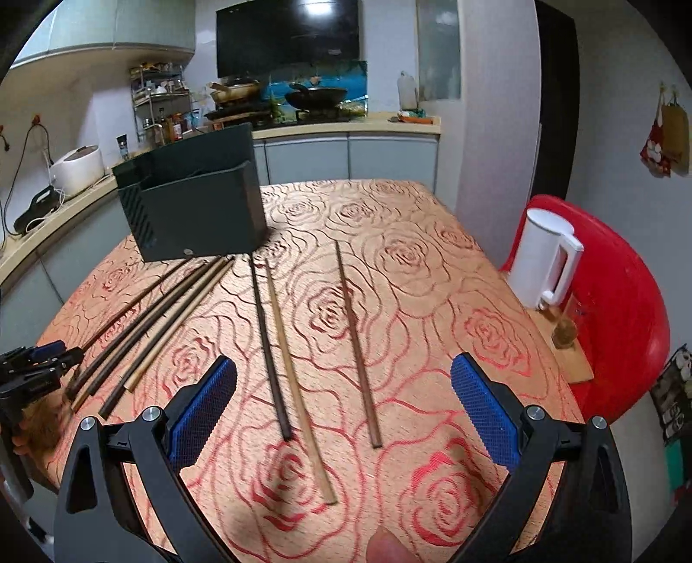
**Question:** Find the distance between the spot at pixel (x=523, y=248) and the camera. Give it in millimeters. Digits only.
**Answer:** 540

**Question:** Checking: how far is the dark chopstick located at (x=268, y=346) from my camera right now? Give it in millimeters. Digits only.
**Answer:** 208

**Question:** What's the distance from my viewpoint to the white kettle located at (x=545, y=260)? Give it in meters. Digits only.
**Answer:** 0.483

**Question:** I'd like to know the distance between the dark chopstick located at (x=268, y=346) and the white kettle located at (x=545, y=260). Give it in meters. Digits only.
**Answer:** 0.602

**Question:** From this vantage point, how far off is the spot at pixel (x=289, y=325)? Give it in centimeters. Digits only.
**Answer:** 23.2

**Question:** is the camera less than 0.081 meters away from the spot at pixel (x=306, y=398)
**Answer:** No.

